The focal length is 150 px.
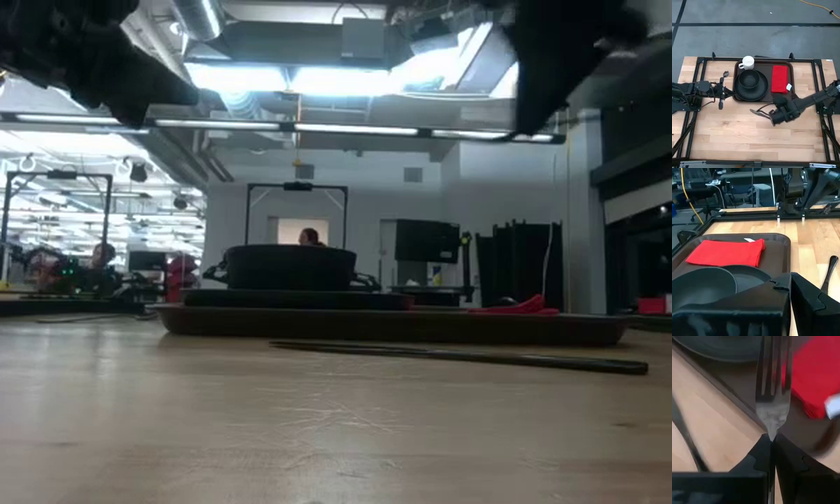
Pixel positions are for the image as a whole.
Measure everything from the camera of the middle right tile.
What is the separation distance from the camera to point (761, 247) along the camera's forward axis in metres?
0.467

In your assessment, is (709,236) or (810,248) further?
(709,236)

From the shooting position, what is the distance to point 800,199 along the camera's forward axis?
2.036ft

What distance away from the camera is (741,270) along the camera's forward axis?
38.4 cm

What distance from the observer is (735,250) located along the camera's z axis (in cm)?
48.8

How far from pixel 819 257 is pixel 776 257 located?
12.4 cm

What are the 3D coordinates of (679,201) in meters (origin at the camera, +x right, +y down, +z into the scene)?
(-1.658, -1.099, 3.493)

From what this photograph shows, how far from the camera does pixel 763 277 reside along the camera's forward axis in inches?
13.81

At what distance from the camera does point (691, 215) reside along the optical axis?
334.5 cm

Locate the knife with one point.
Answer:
[829, 273]

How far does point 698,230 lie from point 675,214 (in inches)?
129.11

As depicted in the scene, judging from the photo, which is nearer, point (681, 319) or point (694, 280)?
point (681, 319)

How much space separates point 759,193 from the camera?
2.091 metres

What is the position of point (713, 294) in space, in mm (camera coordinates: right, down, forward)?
(-84, 85, 312)

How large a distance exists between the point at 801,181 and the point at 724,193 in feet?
5.466

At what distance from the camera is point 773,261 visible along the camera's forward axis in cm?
42.7

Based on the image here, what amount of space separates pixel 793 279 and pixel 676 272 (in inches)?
16.95
